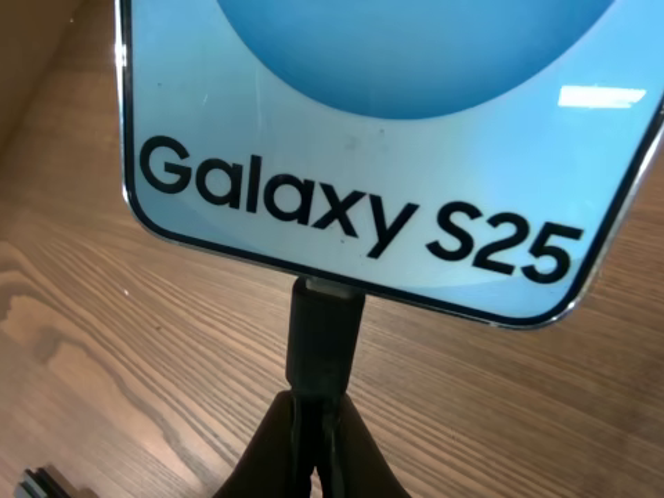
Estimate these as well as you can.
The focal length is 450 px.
> Say which is nearer to the lens: pixel column 262, row 347 or pixel column 457, row 453.
Between pixel column 262, row 347 and pixel column 457, row 453, the one more in the foreground is pixel column 457, row 453.
> How far is pixel column 331, row 317 from me, looking through this camera, in inches?
From the viewpoint of this photo, pixel column 331, row 317 is 3.0 inches away.
> Can you tell how far pixel column 365, row 209 is from the camera, in inches?
Pixel column 365, row 209 lies at roughly 2.5 inches from the camera.
> How much more remote from the camera is pixel column 61, row 79 than pixel column 56, row 417, in inches?
Taking pixel column 56, row 417 as the reference, pixel column 61, row 79 is farther away by 8.5 inches.
> Between pixel column 365, row 209 and pixel column 61, row 79, what's the distance, in inches?
A straight line from pixel column 365, row 209 to pixel column 61, row 79 would be 31.8 inches long.
